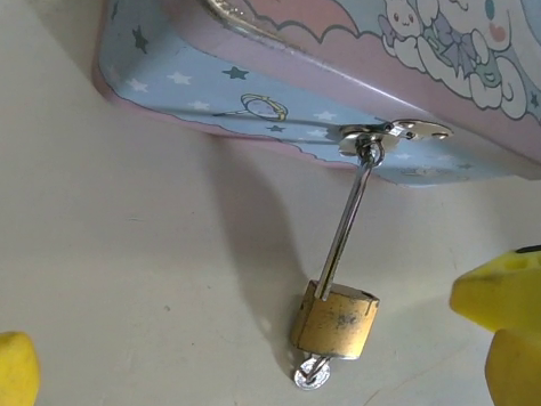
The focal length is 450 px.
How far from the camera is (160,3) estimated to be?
3.73 inches

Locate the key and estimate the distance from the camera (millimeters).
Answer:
(311, 374), 184 millimeters

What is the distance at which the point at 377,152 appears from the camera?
0.504 ft

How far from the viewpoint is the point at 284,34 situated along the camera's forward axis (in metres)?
0.097

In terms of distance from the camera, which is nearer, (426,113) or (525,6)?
(426,113)

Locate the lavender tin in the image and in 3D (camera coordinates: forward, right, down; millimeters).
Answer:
(368,17), at (113, 25, -47)

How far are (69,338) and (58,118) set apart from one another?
0.067m

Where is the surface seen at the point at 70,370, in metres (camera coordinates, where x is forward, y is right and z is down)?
(0.133, -0.060, 0.050)

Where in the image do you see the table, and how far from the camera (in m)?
(26, 201), 0.129 m

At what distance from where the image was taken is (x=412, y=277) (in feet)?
0.749

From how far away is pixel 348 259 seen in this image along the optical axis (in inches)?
8.01

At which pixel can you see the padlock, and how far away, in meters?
(333, 323), 0.172 meters

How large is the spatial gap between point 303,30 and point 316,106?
0.033 meters

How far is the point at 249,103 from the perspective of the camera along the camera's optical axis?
0.437 ft

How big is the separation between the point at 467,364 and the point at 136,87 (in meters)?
0.225

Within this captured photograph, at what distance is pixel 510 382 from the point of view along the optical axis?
3.50 inches

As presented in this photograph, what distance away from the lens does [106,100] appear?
0.145 metres

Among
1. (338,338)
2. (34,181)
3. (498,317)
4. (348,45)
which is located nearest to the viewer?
(348,45)

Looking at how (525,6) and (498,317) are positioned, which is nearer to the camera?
(525,6)

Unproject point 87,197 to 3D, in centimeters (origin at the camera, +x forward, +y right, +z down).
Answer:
(13.9, -5.8, -0.2)

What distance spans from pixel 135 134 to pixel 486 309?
165mm
